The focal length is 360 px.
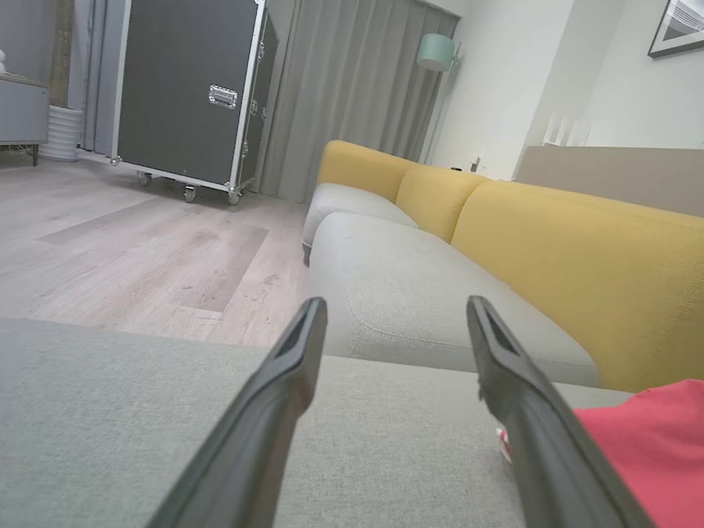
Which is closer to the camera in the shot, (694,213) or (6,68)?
(694,213)

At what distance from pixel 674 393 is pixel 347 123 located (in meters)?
3.507

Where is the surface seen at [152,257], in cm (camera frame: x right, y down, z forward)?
(-77.0, -2.3, 147.5)

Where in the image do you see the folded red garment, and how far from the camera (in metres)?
(657, 455), 0.222 metres

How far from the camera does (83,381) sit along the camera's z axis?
285mm

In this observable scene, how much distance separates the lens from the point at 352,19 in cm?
321.4

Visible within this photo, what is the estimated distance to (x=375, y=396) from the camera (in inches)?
13.38

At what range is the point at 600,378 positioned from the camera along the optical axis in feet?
2.271

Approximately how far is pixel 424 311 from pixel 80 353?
49.0 centimetres

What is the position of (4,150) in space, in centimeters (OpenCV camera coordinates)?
(-224.2, -73.1, 247.8)

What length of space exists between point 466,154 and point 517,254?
1.558m

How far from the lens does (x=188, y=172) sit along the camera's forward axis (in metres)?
2.393

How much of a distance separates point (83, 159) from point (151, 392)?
3.348m

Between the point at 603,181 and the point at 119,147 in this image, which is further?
the point at 119,147

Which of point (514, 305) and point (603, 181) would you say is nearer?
point (514, 305)

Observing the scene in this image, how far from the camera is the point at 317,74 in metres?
3.300

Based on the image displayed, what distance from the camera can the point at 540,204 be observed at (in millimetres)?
1097

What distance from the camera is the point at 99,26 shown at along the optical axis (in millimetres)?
3029

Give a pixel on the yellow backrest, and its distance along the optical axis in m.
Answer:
(614, 271), 0.742 m
